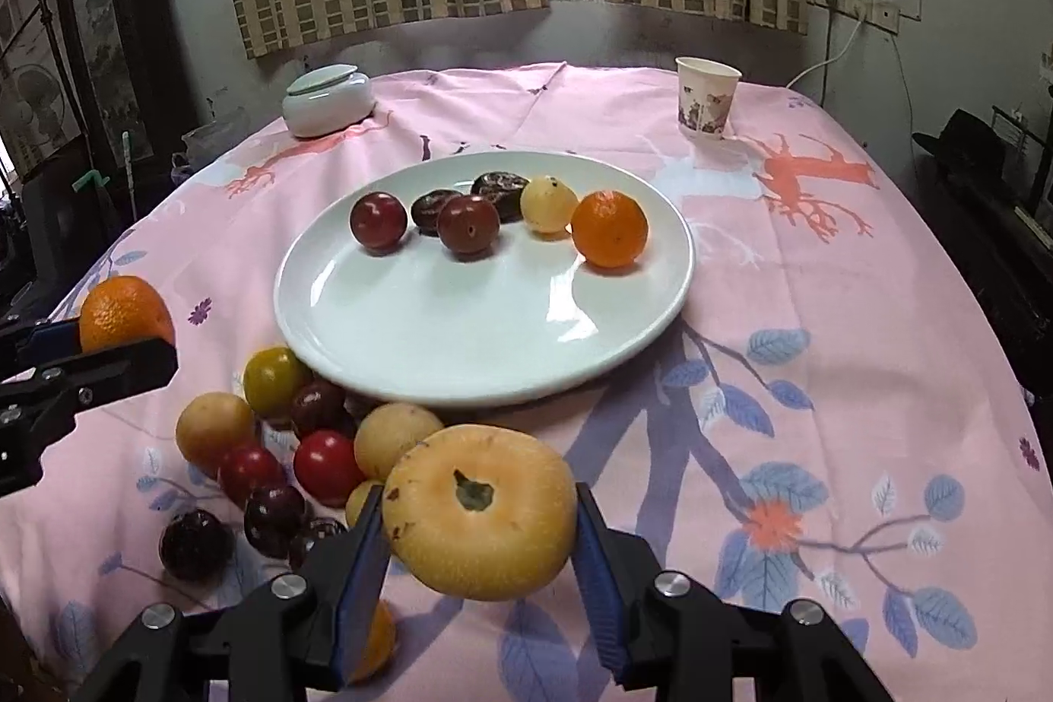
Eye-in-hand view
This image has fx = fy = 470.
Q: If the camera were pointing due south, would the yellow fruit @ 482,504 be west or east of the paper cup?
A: east
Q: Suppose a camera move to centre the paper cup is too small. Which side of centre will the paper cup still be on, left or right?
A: right
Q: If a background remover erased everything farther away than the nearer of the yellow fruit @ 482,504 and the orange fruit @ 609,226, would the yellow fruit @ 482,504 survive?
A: yes
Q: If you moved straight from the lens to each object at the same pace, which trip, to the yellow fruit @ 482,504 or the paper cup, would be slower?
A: the paper cup
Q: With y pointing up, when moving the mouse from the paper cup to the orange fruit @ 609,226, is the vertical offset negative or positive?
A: negative
